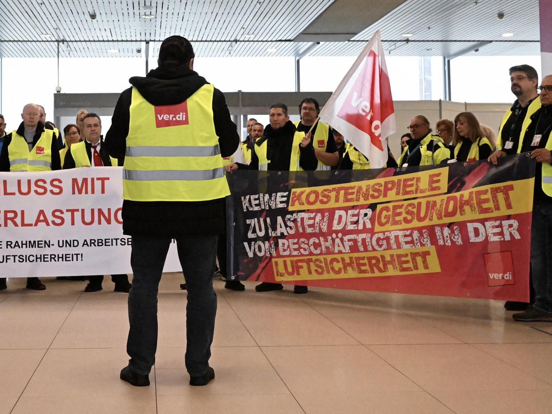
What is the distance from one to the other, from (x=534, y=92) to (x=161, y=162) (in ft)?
10.1

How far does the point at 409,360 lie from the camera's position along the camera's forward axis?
3.21 m

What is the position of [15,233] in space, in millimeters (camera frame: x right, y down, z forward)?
(-2164, 219, 5297)

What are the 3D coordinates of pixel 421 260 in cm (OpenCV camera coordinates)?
(103, 38, 450)

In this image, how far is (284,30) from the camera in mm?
13211

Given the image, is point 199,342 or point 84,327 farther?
point 84,327

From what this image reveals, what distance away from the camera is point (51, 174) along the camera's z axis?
536cm

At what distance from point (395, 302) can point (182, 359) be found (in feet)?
7.17

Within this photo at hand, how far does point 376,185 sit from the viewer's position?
475 centimetres

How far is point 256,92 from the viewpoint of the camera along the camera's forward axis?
13.4 metres

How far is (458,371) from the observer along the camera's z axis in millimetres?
3028

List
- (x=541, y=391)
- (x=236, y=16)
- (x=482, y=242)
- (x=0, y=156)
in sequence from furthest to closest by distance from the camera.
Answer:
(x=236, y=16) → (x=0, y=156) → (x=482, y=242) → (x=541, y=391)

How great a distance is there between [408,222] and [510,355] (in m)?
1.44

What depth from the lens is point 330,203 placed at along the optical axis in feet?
16.2

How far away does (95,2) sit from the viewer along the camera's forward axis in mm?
10998

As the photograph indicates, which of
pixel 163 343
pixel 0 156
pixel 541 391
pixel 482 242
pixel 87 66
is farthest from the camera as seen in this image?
pixel 87 66

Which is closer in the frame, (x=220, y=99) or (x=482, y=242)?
(x=220, y=99)

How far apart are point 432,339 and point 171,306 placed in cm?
199

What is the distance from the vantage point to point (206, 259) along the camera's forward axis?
9.25 feet

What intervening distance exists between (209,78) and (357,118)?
10.8m

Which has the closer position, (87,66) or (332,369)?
(332,369)

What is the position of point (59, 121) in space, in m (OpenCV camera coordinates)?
(-4.40, -1.74, 12.98)

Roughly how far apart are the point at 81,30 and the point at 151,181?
11260mm
